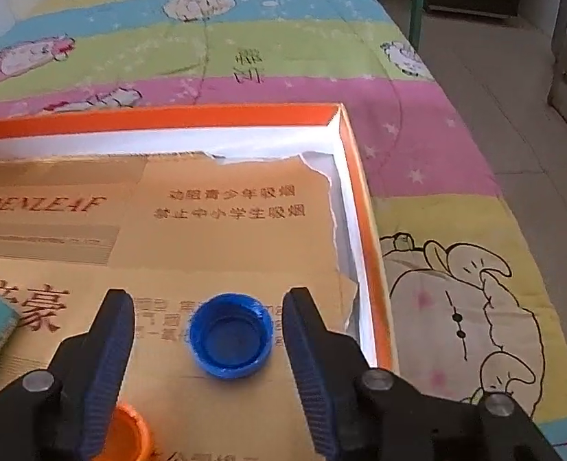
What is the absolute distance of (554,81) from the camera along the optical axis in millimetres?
1223

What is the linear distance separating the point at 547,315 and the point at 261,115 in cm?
17.9

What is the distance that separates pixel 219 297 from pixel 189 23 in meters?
0.339

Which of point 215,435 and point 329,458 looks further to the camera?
point 215,435

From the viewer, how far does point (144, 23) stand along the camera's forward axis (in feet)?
1.295

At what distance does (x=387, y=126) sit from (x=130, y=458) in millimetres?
233

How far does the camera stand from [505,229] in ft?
0.667

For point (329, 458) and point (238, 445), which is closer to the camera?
point (329, 458)

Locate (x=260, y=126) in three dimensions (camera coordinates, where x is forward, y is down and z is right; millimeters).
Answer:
(222, -56, -12)

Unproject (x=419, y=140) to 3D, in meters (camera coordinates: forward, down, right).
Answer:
(0.252, -0.054, 0.087)

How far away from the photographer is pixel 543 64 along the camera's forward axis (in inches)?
59.19

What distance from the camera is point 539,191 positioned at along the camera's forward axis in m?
0.989

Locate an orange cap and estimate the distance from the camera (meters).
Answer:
(123, 449), 0.124 meters

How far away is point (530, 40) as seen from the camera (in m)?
1.676

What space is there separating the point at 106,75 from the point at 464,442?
34.8 centimetres

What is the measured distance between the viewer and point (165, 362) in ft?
0.492

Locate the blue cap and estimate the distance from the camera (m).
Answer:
(231,334), 0.155 m

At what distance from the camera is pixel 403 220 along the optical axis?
207 mm

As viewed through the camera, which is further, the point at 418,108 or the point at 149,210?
the point at 418,108
